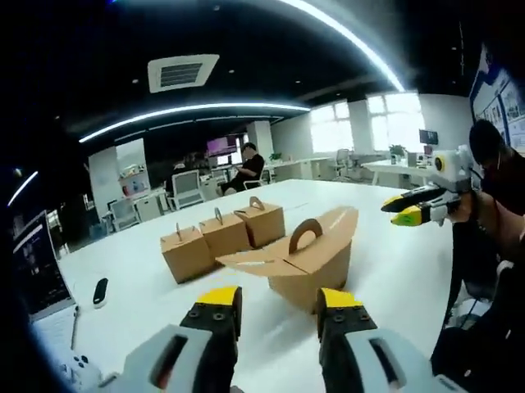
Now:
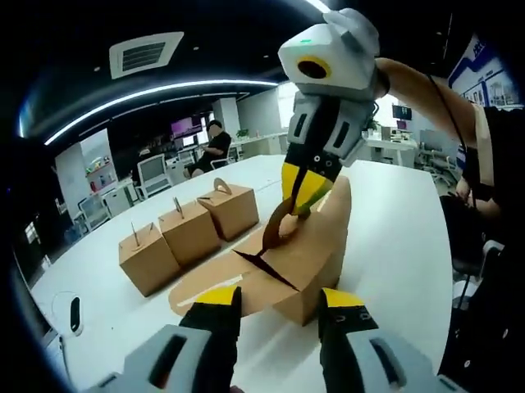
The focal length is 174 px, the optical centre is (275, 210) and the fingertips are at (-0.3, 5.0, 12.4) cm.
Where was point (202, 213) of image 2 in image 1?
[238, 222]
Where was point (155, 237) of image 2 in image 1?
[196, 236]
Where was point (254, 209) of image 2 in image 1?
[282, 224]
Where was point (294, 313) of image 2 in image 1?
[302, 302]
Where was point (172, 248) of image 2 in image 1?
[209, 247]
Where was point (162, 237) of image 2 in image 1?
[203, 237]
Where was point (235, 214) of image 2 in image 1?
[265, 227]
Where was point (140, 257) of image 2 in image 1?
[181, 250]
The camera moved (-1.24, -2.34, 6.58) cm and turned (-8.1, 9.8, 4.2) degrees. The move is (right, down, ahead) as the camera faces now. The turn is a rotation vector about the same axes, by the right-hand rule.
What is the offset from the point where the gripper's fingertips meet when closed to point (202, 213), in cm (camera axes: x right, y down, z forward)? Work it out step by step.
In image 1: (238, 222)
Lens distortion: small
Corrected for the turn = (238, 222) rotated by (8.1, -9.8, -4.2) degrees = (206, 201)
Shift in y = 201 − 213 = -12 px
Pixels from centre = 201 − 210 = -9 px
Depth = (focal length × move down − pixels from centre × move ahead) ÷ shift = (174 × (-2.34) − (-9) × 6.58) ÷ (-12) = (-407.16 − (-59.22)) ÷ (-12) = -347.94 ÷ (-12) = 29.0 cm
Right of the camera ≈ -13.0 cm
Down from the camera ≈ 0.5 cm
Offset = (right, down, depth) − fingertips = (-13.0, 0.5, 29.0) − (-0.3, 5.0, 12.4) = (-12.7, -4.5, 16.6) cm
Between the fingers? no
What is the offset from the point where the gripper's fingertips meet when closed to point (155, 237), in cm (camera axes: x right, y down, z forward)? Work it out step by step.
In image 1: (196, 236)
Lens distortion: too large to triangulate
Depth by eye ≈ 23.8 cm
Right of the camera ≈ -20.1 cm
Down from the camera ≈ 4.4 cm
Offset = (right, down, depth) − fingertips = (-20.1, 4.4, 23.8) − (-0.3, 5.0, 12.4) = (-19.8, -0.6, 11.4) cm
Between the fingers? no
